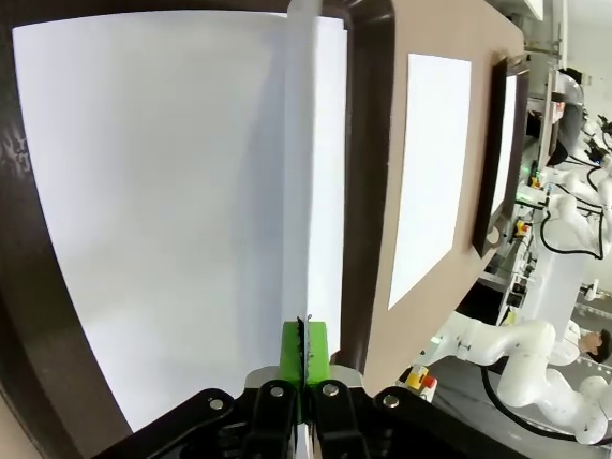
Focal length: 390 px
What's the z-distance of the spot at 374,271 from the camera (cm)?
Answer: roughly 33.4 cm
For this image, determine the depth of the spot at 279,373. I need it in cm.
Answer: roughly 11.6 cm
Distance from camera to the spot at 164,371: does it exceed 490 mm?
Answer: no
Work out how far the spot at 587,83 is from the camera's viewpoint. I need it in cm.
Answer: roughly 376.2 cm
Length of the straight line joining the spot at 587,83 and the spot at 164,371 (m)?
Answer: roughly 5.482 m
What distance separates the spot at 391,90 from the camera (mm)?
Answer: roughly 274 mm
